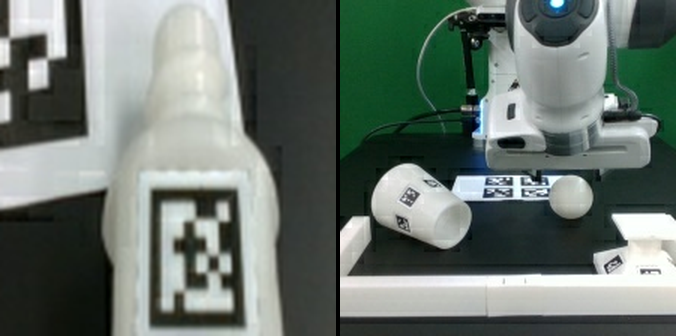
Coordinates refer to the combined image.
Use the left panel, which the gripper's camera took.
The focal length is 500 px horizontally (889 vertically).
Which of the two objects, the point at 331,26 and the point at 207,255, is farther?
the point at 331,26

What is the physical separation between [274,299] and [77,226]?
2.65 inches

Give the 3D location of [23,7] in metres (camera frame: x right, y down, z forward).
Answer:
(-0.048, -0.030, 0.168)

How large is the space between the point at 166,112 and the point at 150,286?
33 millimetres

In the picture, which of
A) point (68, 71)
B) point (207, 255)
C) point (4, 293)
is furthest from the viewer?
point (68, 71)

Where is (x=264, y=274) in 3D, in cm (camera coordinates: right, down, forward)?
(2.0, 1.2, 10.4)

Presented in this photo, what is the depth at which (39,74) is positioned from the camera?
16.2cm

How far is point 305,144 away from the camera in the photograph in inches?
6.39

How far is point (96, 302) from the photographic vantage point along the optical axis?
14.4 centimetres

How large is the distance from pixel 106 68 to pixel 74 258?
0.038 meters

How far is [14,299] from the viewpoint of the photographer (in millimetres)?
142

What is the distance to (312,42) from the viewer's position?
0.173 meters

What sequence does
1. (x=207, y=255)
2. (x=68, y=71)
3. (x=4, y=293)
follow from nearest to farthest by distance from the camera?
(x=207, y=255) < (x=4, y=293) < (x=68, y=71)

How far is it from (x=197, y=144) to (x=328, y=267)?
0.060 metres

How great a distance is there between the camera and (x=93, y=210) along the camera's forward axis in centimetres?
15.1

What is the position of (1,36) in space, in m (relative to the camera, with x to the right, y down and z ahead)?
(-0.054, -0.024, 0.164)

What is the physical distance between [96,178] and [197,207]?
53 millimetres

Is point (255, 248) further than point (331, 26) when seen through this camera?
No

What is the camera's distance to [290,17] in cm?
17.5

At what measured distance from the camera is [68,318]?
142mm

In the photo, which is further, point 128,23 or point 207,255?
point 128,23

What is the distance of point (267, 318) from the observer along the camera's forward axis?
0.100 metres

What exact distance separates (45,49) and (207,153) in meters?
0.074
